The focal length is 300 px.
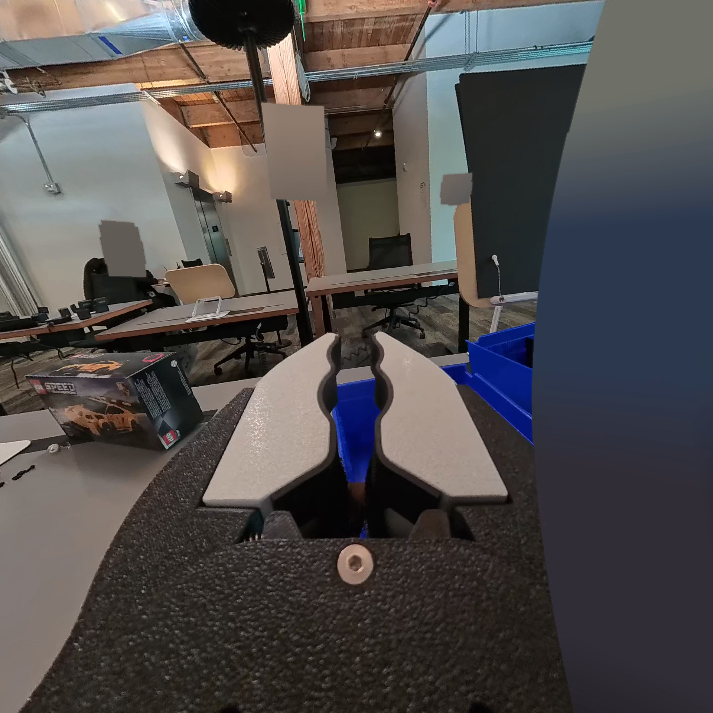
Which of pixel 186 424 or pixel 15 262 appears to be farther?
pixel 15 262

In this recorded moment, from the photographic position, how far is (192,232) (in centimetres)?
465.4

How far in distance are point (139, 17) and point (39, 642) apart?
12.005 ft

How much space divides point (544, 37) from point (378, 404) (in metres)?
6.01

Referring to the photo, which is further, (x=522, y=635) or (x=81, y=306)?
(x=81, y=306)

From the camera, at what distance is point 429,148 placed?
424.4 cm

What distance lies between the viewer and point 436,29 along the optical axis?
3.74 metres

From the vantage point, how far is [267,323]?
1.83 metres

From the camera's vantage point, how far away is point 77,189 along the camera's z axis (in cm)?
395.7

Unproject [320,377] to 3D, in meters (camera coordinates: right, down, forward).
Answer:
(-0.012, 0.007, 0.099)

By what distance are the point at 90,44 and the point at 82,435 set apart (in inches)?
137.86

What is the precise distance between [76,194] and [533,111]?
5.54 meters

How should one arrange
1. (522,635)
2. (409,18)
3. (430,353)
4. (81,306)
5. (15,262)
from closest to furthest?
(522,635) → (81,306) → (430,353) → (409,18) → (15,262)

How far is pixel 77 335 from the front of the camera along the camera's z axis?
179.3cm

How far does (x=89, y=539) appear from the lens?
358 mm

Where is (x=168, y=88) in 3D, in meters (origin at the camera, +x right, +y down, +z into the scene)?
(-2.266, -3.238, 3.610)

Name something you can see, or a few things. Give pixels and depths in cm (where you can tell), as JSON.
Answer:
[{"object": "seated person", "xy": [154, 295]}, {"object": "dark panel", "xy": [513, 173], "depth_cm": 61.1}, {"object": "silver air duct", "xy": [96, 35], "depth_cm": 225.6}]

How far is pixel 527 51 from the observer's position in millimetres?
3630
